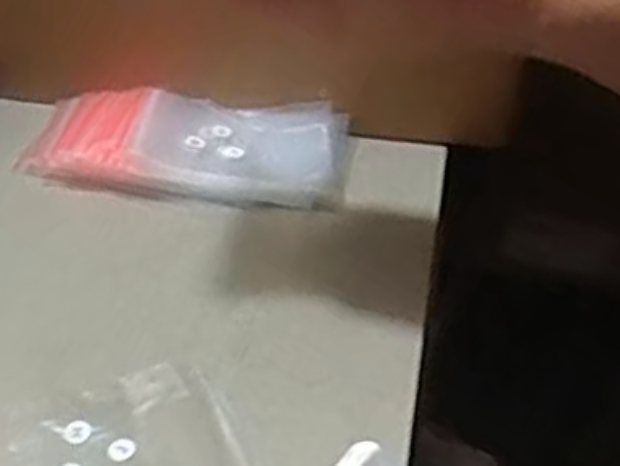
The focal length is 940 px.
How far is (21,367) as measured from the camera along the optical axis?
1.231ft

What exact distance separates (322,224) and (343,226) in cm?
1.0

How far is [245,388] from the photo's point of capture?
14.70 inches

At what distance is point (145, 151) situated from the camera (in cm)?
46.3

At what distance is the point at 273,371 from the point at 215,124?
6.77 inches

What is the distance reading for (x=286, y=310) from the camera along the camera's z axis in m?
0.407

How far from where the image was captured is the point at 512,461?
117.0cm

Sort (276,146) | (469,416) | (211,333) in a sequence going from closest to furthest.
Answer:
(211,333), (276,146), (469,416)

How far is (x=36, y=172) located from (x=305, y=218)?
0.478 ft

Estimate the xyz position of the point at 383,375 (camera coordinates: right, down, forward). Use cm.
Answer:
(2.9, 5.7, 38.3)

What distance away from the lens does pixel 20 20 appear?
1.701 ft

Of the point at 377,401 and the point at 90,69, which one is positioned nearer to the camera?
the point at 377,401

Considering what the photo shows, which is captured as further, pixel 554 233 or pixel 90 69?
pixel 554 233

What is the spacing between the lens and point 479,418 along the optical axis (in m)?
1.202

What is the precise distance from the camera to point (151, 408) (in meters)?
0.362

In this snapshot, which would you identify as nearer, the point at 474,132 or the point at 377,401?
the point at 377,401

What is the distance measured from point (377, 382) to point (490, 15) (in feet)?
0.487

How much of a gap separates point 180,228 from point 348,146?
0.111 meters

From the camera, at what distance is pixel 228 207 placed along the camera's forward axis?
46.3cm

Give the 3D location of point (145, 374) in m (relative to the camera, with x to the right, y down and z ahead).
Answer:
(-0.066, 0.057, 0.374)

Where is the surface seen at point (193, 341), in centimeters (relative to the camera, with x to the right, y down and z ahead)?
(-4.9, 4.6, 39.2)

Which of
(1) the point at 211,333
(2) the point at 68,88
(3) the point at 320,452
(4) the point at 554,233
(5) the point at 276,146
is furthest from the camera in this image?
(4) the point at 554,233

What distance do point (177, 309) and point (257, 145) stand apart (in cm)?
12.1
